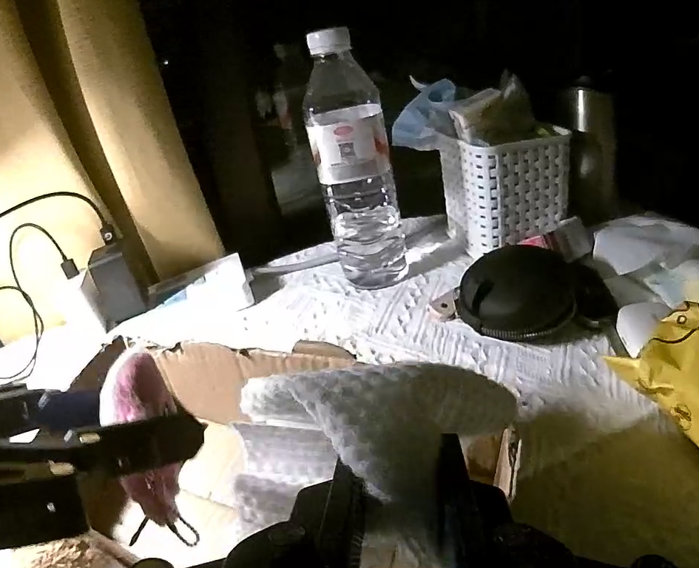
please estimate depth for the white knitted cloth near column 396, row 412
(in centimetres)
10.1 cm
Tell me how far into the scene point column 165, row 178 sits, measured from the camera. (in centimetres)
38.9 cm
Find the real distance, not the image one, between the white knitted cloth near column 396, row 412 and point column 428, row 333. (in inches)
9.6 in
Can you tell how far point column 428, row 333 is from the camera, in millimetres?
339 mm
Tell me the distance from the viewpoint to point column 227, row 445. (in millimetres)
275 mm
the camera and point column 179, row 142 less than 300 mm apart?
Nope
